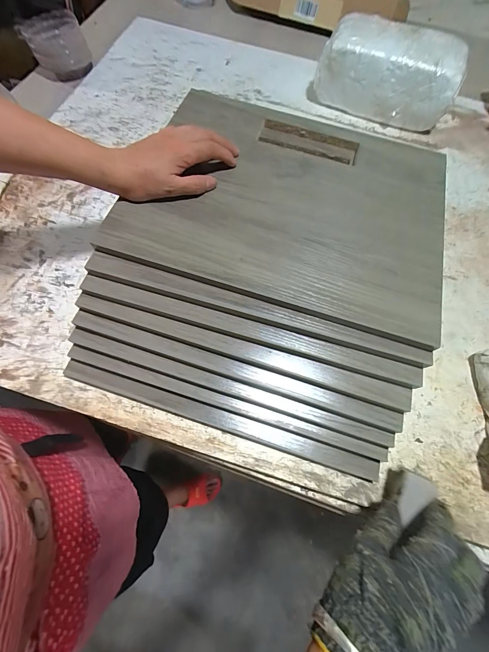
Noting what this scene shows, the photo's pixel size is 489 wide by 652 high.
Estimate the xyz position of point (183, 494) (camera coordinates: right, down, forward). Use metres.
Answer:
(-0.226, 0.626, 1.050)

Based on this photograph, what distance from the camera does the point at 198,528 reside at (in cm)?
106.7

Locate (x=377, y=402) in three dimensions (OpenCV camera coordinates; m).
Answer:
(0.141, 0.080, 0.298)

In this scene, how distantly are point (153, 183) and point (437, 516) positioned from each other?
430 millimetres

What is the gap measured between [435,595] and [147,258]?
376 millimetres

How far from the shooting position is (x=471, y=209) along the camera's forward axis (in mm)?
494

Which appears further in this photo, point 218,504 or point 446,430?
point 218,504

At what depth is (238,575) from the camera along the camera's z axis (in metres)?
1.016

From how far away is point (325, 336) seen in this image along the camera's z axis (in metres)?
0.297

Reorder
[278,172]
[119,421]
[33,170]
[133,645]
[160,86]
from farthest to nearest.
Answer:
[133,645] → [160,86] → [278,172] → [119,421] → [33,170]

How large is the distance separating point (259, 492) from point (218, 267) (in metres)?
1.100

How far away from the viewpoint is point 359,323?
11.24 inches

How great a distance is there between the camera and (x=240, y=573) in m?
1.018

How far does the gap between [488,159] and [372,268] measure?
0.487 meters

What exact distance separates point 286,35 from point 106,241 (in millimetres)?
768

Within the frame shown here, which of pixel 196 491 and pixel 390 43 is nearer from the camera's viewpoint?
pixel 390 43

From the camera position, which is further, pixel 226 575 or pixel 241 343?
pixel 226 575

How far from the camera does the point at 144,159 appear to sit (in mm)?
300

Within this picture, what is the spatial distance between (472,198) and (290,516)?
1.127 m

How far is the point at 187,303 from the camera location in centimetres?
31.1

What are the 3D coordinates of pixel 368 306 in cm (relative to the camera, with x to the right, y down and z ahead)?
(12.9, -2.1, 29.3)

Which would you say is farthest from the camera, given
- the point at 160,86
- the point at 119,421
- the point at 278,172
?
the point at 160,86

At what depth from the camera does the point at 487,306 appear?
423 millimetres
